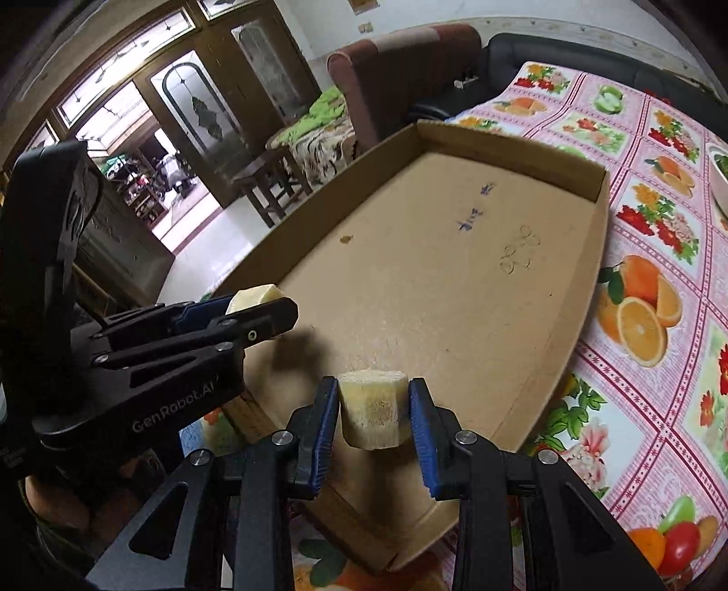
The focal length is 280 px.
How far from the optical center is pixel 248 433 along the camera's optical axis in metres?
0.120

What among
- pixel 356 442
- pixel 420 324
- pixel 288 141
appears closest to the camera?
pixel 356 442

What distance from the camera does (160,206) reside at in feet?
11.771

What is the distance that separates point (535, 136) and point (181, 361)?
0.384 m

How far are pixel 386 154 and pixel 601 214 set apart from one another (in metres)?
0.202

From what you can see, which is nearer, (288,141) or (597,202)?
(597,202)

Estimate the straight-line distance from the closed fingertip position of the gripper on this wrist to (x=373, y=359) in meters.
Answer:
0.032

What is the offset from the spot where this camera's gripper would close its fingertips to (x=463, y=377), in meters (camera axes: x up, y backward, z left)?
(0.003, -0.009, -0.047)

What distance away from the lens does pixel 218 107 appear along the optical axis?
6.125ft

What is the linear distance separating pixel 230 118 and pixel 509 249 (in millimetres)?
3038

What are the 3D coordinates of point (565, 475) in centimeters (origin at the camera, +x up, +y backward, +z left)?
(-4.5, -5.4, -5.4)

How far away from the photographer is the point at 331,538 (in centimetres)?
8.3

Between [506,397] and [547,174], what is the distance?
0.199 metres

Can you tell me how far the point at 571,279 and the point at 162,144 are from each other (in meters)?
5.614

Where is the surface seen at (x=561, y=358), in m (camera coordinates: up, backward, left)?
(-0.019, -0.097, -0.080)

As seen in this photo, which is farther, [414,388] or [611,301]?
[611,301]

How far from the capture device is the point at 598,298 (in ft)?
0.447

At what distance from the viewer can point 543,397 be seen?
91mm

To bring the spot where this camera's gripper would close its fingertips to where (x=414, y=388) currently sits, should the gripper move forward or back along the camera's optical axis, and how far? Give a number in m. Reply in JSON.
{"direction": "back", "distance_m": 0.020}

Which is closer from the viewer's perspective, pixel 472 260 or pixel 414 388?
pixel 414 388

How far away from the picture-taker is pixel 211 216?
2570 millimetres

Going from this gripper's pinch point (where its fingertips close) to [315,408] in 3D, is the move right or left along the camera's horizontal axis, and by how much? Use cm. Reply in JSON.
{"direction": "left", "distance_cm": 2.1}

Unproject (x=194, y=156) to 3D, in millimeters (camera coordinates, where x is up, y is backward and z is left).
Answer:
(1525, -2008, 1722)

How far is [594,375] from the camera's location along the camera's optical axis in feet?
0.381

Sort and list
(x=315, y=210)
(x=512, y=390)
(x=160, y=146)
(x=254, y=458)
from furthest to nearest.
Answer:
1. (x=160, y=146)
2. (x=315, y=210)
3. (x=512, y=390)
4. (x=254, y=458)

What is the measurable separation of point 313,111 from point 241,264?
91.49 inches

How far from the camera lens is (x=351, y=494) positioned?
0.122 m
